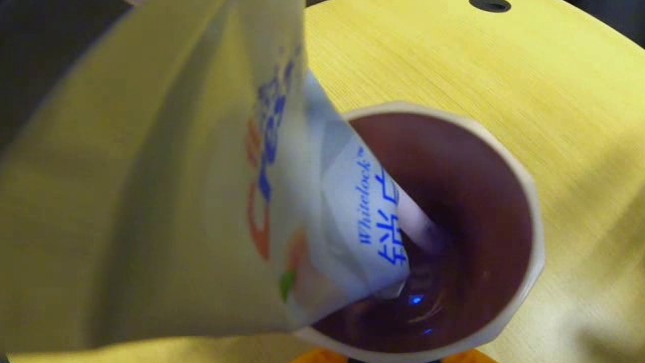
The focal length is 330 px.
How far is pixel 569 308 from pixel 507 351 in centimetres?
5.3

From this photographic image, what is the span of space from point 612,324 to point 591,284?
41 millimetres

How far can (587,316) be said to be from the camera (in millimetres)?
141

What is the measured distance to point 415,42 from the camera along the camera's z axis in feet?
0.957

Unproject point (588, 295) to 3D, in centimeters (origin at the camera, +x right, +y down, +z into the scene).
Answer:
(17.2, 8.8, 14.8)

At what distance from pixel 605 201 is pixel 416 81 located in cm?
19.7

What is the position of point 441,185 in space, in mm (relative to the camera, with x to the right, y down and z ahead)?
(42, 2, 108)

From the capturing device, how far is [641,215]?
156 mm

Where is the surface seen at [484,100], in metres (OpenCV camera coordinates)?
(0.134, -0.081, 0.241)

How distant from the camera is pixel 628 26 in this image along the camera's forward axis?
0.348m

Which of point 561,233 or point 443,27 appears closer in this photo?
point 561,233

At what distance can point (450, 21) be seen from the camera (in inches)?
11.94

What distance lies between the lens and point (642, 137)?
0.183 meters

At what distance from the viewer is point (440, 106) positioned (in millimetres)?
247

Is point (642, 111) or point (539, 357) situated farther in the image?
point (642, 111)

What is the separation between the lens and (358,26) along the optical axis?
31.8 cm

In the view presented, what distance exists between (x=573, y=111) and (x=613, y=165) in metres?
0.069

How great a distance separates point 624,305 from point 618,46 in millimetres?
357

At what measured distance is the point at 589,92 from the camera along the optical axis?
0.222m

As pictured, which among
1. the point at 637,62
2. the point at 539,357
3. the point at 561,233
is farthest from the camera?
the point at 637,62

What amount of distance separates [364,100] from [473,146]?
18.9cm

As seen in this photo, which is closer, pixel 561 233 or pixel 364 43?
pixel 561 233

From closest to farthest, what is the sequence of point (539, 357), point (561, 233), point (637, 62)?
point (539, 357), point (561, 233), point (637, 62)
